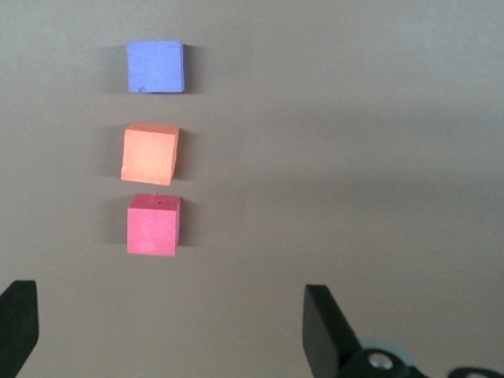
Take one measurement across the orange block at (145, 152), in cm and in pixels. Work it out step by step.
True span: about 6.2 cm
Edges: (124, 150), (175, 156)
Span in pixels = sqrt((175 - 124)^2 + (156 - 150)^2) = 51 px
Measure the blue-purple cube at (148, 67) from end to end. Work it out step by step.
True span: about 6.4 cm
Edges: (128, 67), (183, 67)
Span in pixels = 183 - 128 = 55 px
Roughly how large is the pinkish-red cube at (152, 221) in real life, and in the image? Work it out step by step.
True span: about 7.6 cm
Edges: (151, 254), (154, 195)
Span in pixels = sqrt((154 - 151)^2 + (254 - 195)^2) = 59 px
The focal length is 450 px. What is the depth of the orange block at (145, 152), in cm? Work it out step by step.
Distance = focal length * true span / span in pixels = 450 * 6.2 / 51 = 54.7 cm
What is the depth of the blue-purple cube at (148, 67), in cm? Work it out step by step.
Distance = focal length * true span / span in pixels = 450 * 6.4 / 55 = 52.4 cm
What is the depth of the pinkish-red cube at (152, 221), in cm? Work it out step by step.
Distance = focal length * true span / span in pixels = 450 * 7.6 / 59 = 58.0 cm
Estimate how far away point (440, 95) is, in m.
0.576
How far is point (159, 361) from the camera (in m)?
0.649
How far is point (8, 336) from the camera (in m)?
0.128
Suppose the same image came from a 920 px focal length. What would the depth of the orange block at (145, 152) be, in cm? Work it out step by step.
Distance = focal length * true span / span in pixels = 920 * 6.2 / 51 = 111.8 cm
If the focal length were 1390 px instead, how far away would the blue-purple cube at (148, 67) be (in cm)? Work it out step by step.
Distance = focal length * true span / span in pixels = 1390 * 6.4 / 55 = 161.7 cm
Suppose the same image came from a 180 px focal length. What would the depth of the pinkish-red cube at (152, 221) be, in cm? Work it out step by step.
Distance = focal length * true span / span in pixels = 180 * 7.6 / 59 = 23.2 cm
